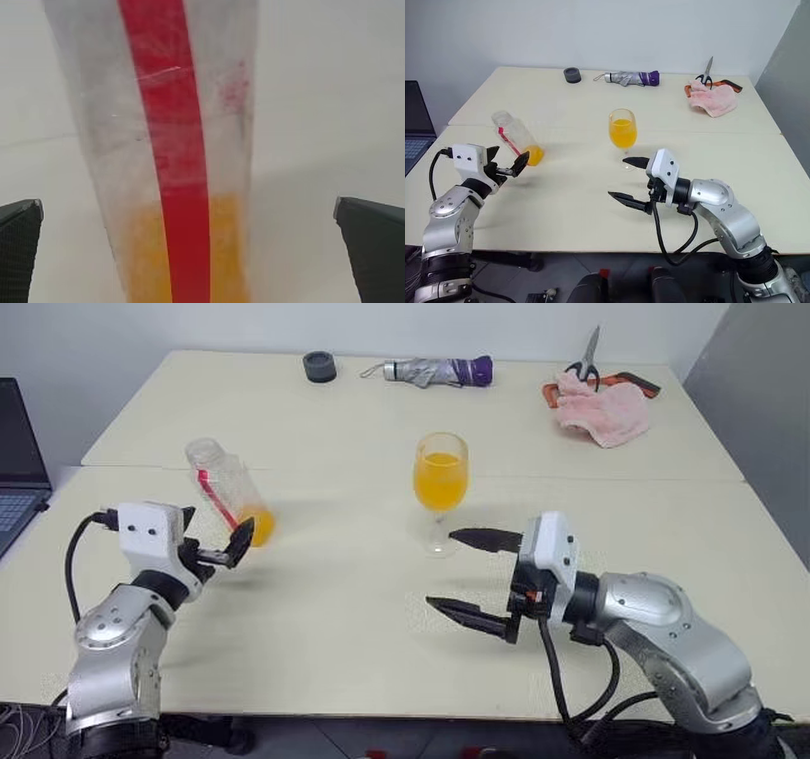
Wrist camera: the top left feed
How far are pixel [133, 74] and the bottle located at [170, 128] from each other?
1: 31 millimeters
2: 16 millimeters
2: 16 millimeters
Give me the direct distance from pixel [151, 27] to pixel [220, 271].
1: 156 millimeters
2: 74 millimeters
3: 51 millimeters
4: 108 millimeters
2: 74 millimeters
For this image, determine the depth of pixel [151, 27].
1: 191 millimeters
2: 93 millimeters
2: 93 millimeters
